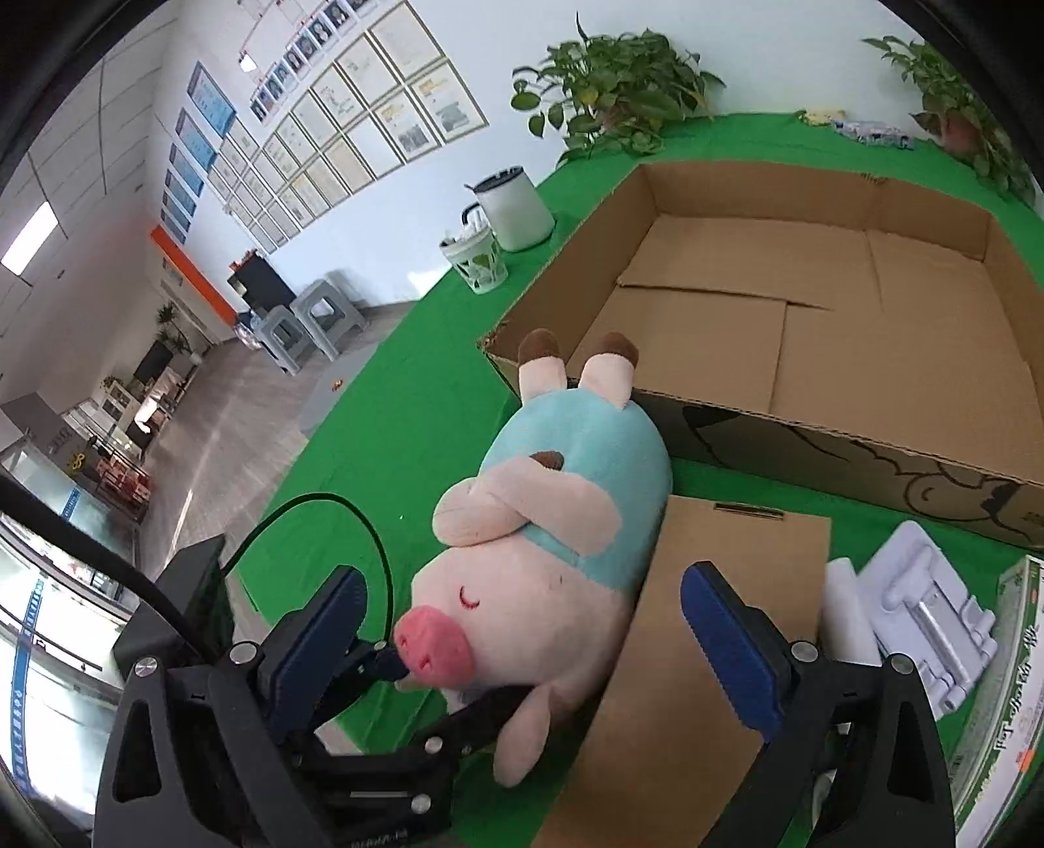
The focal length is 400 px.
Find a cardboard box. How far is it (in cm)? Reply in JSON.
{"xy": [832, 331], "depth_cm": 27.8}
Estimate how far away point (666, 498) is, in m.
0.215
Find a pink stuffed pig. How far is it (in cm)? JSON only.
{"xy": [530, 593], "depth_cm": 16.7}
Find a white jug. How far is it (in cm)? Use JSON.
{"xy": [520, 219], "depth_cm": 51.4}
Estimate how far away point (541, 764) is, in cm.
20.0
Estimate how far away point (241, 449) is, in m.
2.528
